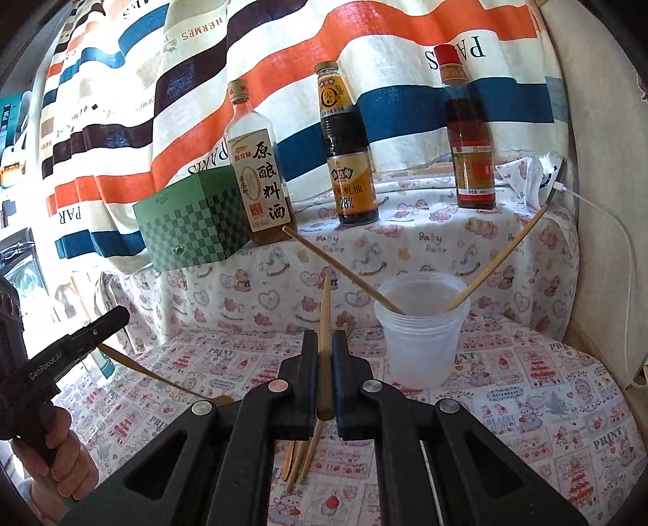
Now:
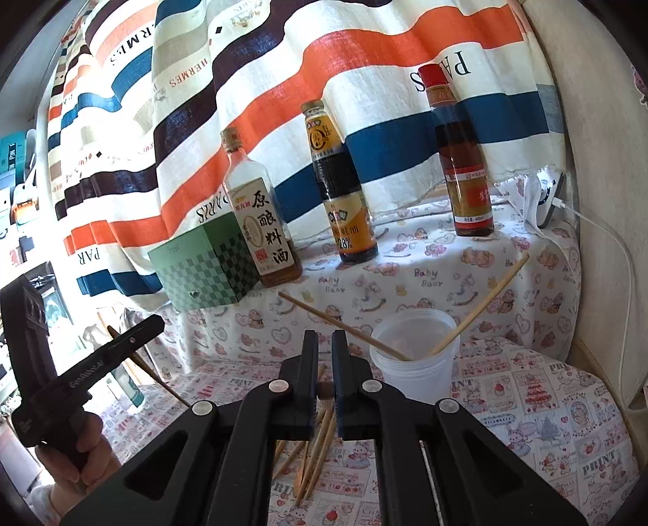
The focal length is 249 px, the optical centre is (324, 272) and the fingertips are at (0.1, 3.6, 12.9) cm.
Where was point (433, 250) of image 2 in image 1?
[437, 216]
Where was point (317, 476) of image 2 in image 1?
[311, 456]
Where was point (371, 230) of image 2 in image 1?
[374, 194]
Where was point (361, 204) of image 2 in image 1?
[366, 165]
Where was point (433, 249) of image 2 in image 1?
[437, 216]
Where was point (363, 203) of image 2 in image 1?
[368, 164]
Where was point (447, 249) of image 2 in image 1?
[452, 216]
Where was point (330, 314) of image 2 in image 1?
[325, 276]
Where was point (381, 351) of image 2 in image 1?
[386, 308]
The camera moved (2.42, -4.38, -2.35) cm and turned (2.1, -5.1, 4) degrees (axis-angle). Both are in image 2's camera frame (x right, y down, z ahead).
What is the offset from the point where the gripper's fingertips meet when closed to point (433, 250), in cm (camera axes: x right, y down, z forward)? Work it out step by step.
Match in image 1: (437, 216)
Lens distortion: too large to triangulate
Depth ~ 30.8 cm
Right of the camera ~ 14.5 cm
Down from the camera ~ -3.0 cm
From the fingertips = (right, down, depth) - fingertips = (14.5, -3.0, 30.8) - (0.1, 3.6, 12.9) = (14.4, -6.6, 17.9) cm
Would the fingertips close on that exact spot? no
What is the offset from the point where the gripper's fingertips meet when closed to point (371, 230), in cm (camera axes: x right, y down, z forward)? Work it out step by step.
Match in image 1: (374, 194)
Lens distortion: too large to triangulate
Depth ~ 35.2 cm
Right of the camera ~ 6.8 cm
Down from the camera ~ -6.1 cm
From the fingertips = (right, down, depth) - fingertips = (6.8, -6.1, 35.2) - (0.1, 3.6, 12.9) = (6.7, -9.7, 22.3) cm
Would the fingertips close on that exact spot? no
